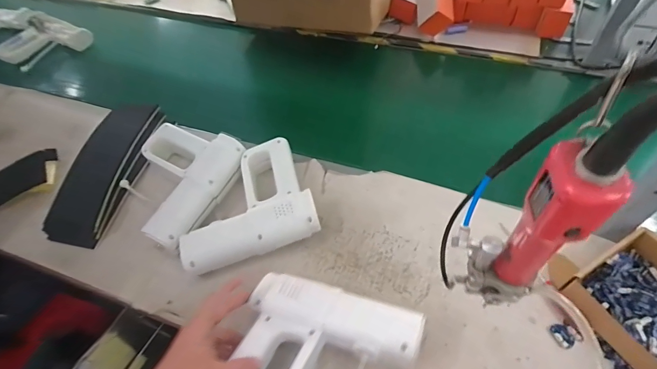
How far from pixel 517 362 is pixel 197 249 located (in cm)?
45.5

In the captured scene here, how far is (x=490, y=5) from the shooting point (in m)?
0.888

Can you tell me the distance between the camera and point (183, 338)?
1.283ft

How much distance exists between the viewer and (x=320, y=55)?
3.419 feet

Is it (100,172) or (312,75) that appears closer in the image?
(100,172)

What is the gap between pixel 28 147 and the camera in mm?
815

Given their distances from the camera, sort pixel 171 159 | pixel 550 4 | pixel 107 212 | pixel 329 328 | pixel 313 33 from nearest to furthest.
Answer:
pixel 329 328 → pixel 107 212 → pixel 171 159 → pixel 550 4 → pixel 313 33

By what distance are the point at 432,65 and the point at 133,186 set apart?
2.618 feet

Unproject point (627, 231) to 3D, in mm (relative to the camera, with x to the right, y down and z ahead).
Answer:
(405, 64, 492)

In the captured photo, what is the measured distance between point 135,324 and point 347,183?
0.645m

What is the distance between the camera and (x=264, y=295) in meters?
0.460

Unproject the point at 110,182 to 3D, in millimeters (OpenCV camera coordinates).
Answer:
(-386, -4, 640)

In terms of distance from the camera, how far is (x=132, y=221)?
25.42 inches

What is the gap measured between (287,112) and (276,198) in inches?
22.10

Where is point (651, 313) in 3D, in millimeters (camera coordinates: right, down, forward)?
(392, 157, 441)

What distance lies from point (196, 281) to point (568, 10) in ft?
3.180

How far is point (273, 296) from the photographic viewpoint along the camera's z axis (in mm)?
457

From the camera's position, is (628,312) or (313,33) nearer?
(628,312)

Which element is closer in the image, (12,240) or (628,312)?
(628,312)

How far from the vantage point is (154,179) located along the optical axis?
70.2 centimetres

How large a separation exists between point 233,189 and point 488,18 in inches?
30.27

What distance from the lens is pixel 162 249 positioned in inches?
22.37

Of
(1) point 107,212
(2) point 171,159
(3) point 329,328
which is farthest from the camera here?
(2) point 171,159
